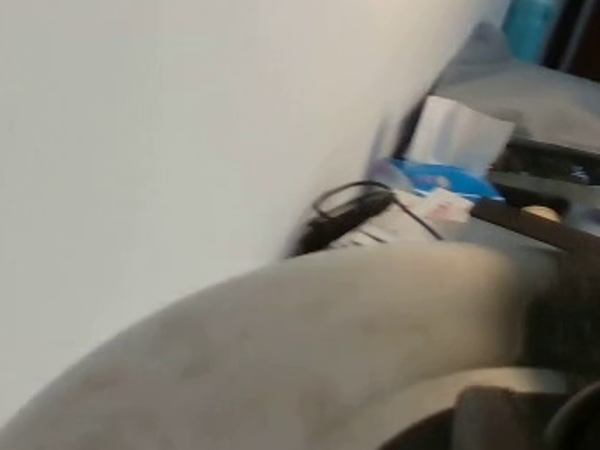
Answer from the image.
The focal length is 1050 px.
Please identify which of the point at (282, 181) and the point at (254, 25) is nearest the camera. Answer: the point at (254, 25)
How far back is the point at (553, 182) relative to the point at (65, 41), as seen by the camera? A rough figure will do. Write numbers in words. Answer: forty-four centimetres
Depth to the point at (590, 123), please. A rough figure will do. Write numbers in words. Answer: ninety-five centimetres
Is the point at (130, 149) out past 100 centimetres from the camera? Write 1 for yes and 0 for no. Answer: 0
The point at (23, 193) is how far from the camera? A rough figure will do. Write numbers in words. Answer: fifty-two centimetres
What is the Euclidean distance between the point at (282, 181) and the point at (23, 193)? A rough figure will do. Write numbers in words. Answer: thirty-one centimetres
